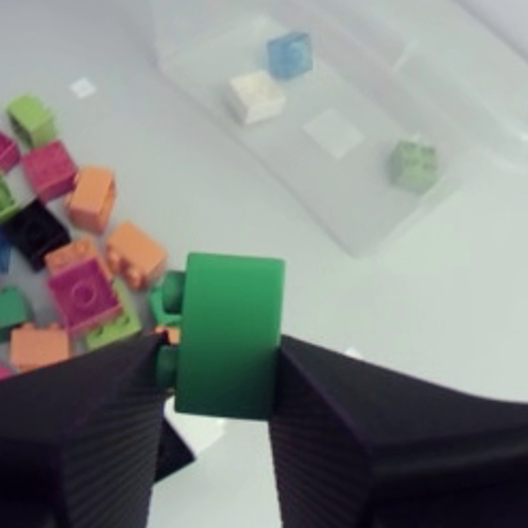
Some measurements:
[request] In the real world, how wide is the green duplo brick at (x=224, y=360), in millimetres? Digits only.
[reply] 18
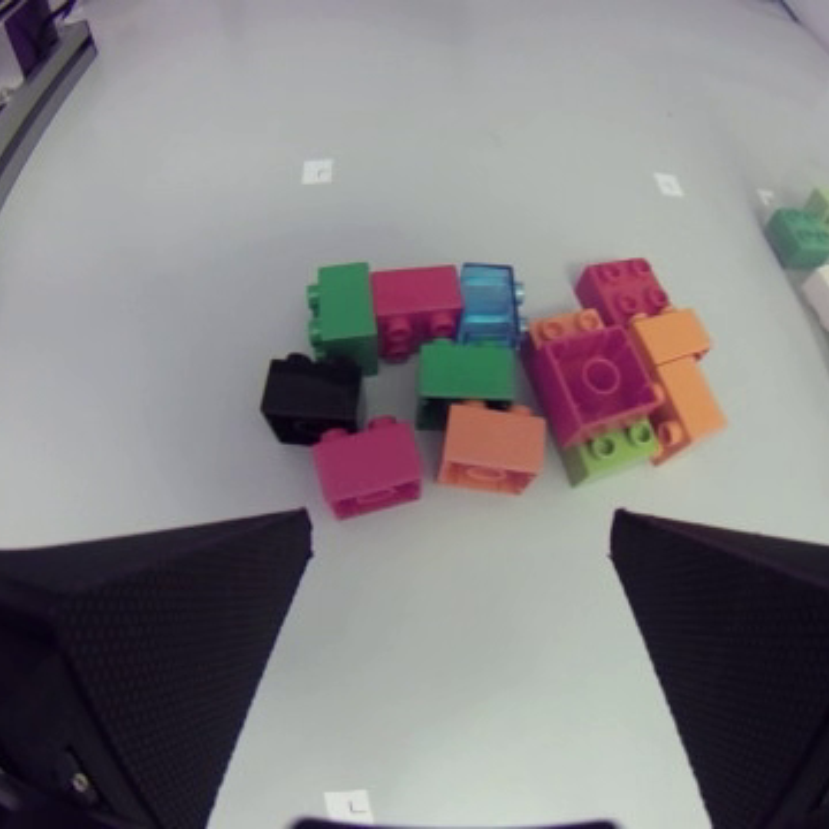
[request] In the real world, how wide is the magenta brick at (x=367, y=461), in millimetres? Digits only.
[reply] 29
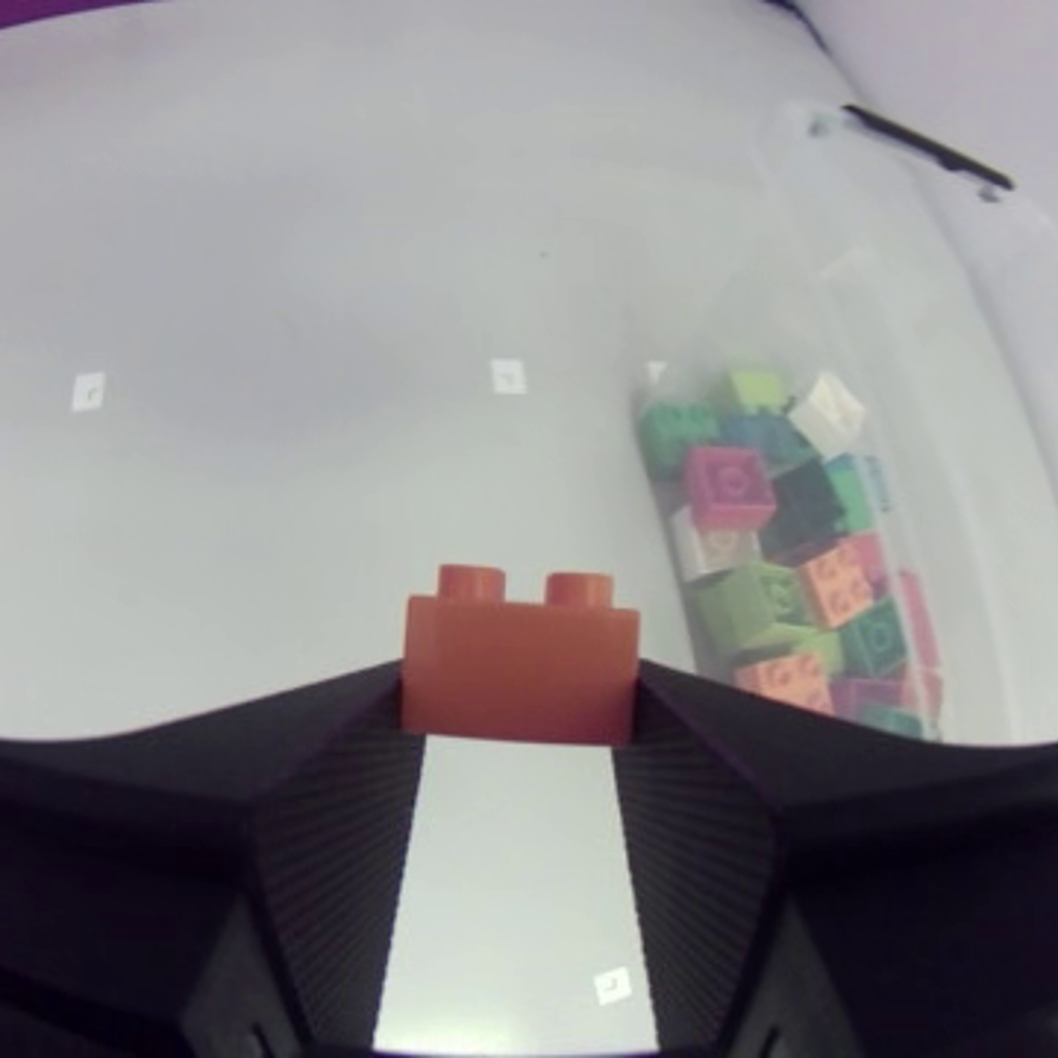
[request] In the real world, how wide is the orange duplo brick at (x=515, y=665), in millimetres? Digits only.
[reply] 18
